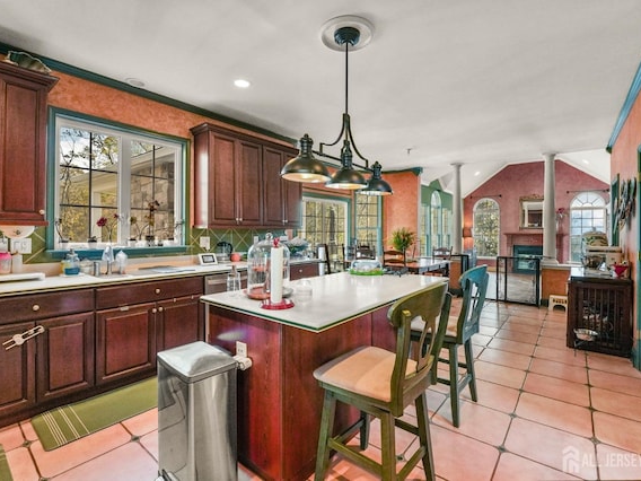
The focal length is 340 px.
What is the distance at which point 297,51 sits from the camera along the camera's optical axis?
107 inches

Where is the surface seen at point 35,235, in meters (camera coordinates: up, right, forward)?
(0.04, -2.37, 2.83)

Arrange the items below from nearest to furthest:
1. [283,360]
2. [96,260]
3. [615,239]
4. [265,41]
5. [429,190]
[283,360] → [265,41] → [96,260] → [615,239] → [429,190]

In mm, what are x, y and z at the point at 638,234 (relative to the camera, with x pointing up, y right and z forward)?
(57, 2971, 3193)

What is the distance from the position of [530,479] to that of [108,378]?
115 inches

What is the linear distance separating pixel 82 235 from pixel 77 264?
38 centimetres

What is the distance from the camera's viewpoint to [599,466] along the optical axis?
1.91 meters

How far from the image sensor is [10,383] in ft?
7.37

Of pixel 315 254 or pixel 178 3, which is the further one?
pixel 315 254

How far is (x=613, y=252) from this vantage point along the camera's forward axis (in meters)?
3.90

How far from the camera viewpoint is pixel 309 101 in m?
3.76

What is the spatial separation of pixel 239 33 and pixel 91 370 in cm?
276

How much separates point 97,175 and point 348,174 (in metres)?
2.49

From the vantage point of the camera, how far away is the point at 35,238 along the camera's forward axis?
9.30ft

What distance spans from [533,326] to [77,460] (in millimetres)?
5026

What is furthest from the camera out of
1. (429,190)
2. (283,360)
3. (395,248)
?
(429,190)

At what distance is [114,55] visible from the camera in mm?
2788

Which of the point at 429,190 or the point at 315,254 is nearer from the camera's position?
the point at 315,254

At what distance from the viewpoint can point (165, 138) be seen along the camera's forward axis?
148 inches

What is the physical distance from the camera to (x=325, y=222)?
724 centimetres

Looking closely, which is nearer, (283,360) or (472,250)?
(283,360)

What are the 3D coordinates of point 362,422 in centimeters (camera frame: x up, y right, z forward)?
(-109, 25, 204)

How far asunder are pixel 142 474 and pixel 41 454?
2.30 feet
